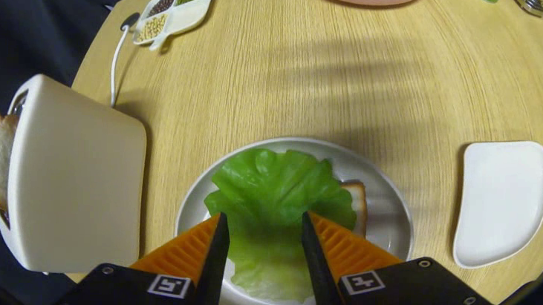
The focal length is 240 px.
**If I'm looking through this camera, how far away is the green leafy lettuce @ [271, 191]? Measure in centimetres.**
Approximately 19.7 centimetres.

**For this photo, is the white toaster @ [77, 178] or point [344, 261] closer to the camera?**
Point [344, 261].

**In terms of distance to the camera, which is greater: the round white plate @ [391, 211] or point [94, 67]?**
Point [94, 67].

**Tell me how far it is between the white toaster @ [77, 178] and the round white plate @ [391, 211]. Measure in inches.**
Approximately 10.8 inches.

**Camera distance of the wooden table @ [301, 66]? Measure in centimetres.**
Approximately 24.7 centimetres.

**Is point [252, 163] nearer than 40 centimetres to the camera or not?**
Yes.

